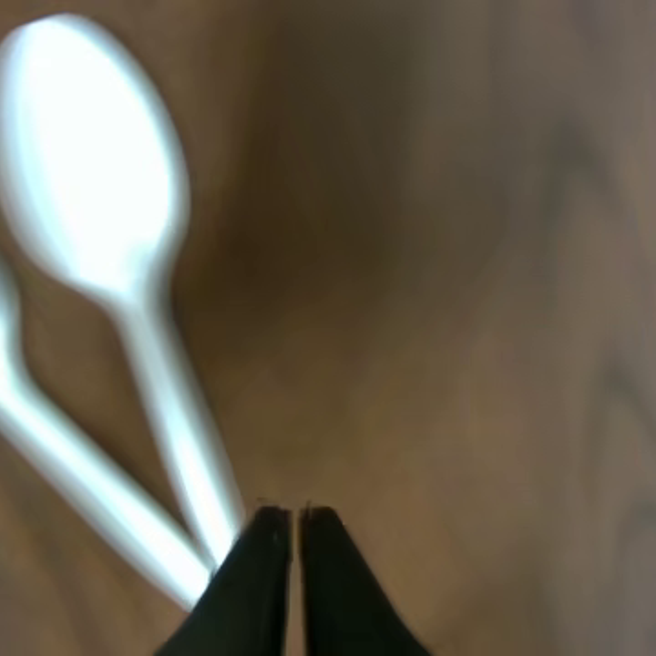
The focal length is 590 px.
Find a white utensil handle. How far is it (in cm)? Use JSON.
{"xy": [197, 465], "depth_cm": 18.2}
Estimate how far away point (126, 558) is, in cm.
17.7
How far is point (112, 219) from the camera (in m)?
0.15
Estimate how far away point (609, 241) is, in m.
0.26
